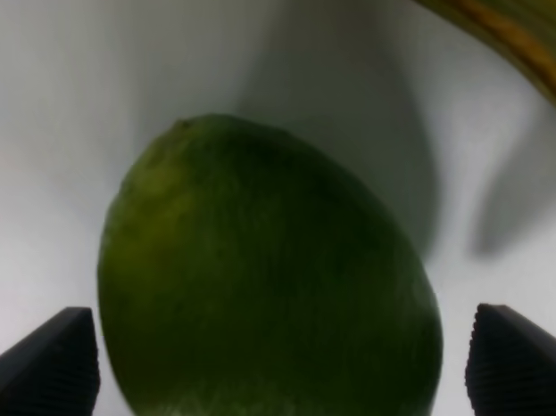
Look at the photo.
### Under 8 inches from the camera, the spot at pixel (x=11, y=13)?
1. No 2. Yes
2

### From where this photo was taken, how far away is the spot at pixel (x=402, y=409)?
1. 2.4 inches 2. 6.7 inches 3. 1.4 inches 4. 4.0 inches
4

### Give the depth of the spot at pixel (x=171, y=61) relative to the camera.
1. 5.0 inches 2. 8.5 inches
1

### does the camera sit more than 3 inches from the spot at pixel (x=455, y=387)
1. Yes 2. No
1

